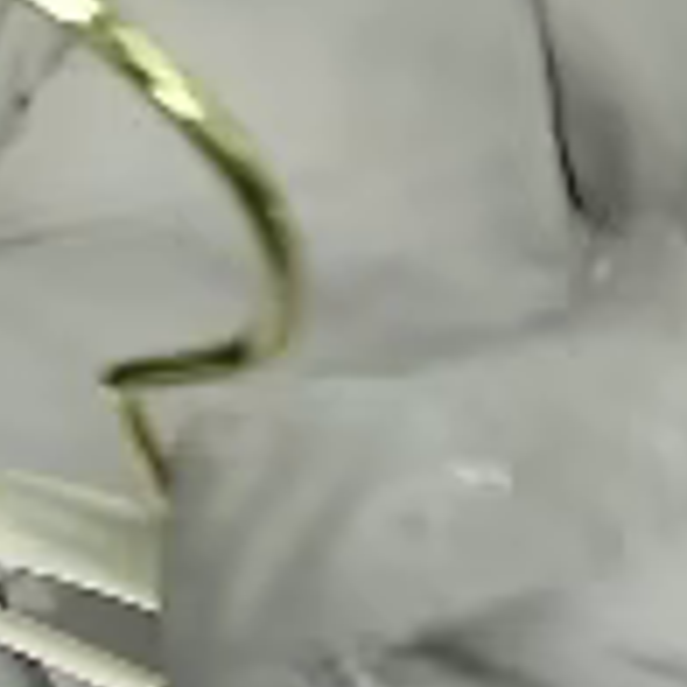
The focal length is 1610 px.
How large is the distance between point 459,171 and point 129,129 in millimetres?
86

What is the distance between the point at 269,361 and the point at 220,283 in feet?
0.08

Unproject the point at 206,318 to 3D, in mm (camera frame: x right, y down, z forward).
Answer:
(-36, -6, 422)

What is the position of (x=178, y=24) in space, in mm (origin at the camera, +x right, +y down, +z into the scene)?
(-44, -84, 437)

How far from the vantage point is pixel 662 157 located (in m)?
0.42

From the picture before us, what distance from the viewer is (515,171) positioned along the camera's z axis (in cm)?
42.3

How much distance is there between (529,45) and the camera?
1.382 ft

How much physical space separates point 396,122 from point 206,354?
0.250ft

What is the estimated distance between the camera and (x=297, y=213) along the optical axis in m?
0.42

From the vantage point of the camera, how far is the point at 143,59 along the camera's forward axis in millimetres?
433

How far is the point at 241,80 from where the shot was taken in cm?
43.1

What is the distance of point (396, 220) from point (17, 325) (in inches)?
4.00

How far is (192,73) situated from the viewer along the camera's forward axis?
433 millimetres

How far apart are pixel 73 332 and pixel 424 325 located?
9.1 centimetres

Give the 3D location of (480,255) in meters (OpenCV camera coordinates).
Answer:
(0.034, -0.022, 0.422)

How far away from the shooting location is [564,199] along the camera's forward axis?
1.389 ft

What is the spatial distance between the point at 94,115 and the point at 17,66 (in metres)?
0.03

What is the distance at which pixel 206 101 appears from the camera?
1.413 feet
